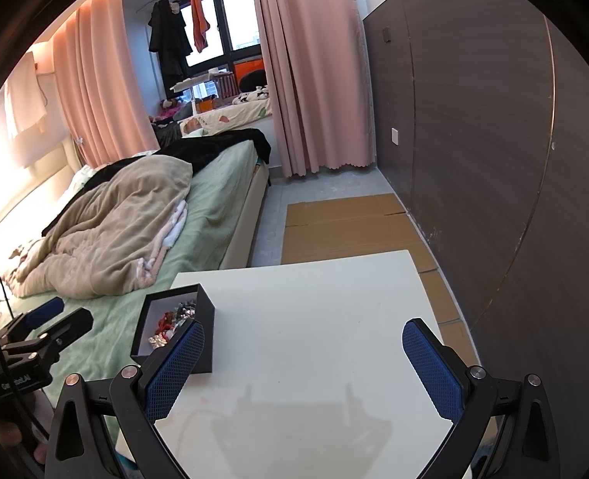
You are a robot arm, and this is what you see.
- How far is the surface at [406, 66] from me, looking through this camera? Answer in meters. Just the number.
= 0.795
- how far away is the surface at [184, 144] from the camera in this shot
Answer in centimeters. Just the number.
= 114.4
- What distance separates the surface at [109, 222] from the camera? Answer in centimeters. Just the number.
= 55.6
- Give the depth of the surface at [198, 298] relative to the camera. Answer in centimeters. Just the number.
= 30.0
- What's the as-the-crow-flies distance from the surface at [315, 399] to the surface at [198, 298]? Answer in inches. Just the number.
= 7.8
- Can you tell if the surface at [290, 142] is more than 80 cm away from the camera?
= Yes
